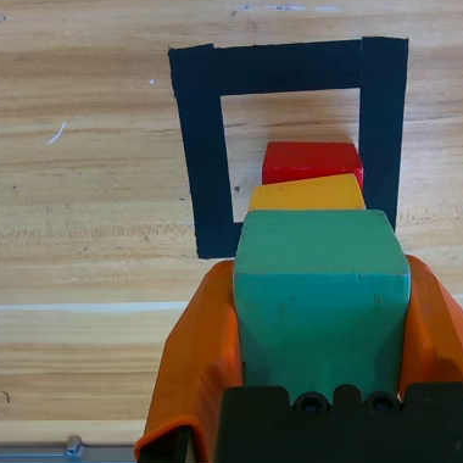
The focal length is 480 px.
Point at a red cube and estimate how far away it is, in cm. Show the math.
Position in the image: (313, 160)
Opposite edges: (264, 161), (362, 167)
Span in pixels = sqrt((362 - 264)^2 + (167 - 161)^2) = 98 px
Actual span ≈ 4.0 cm
Depth = focal length * actual span / span in pixels = 480 * 4.0 / 98 = 19.6 cm
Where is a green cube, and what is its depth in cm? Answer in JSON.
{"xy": [319, 300], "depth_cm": 11.3}
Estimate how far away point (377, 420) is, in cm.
7.4
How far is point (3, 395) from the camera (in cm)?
30.5
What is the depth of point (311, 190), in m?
0.17
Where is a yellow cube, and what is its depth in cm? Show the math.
Position in the image: (308, 193)
Opposite edges: (253, 193), (360, 191)
Span in pixels = sqrt((360 - 253)^2 + (193 - 191)^2) = 107 px
Actual span ≈ 3.7 cm
Depth = focal length * actual span / span in pixels = 480 * 3.7 / 107 = 16.6 cm
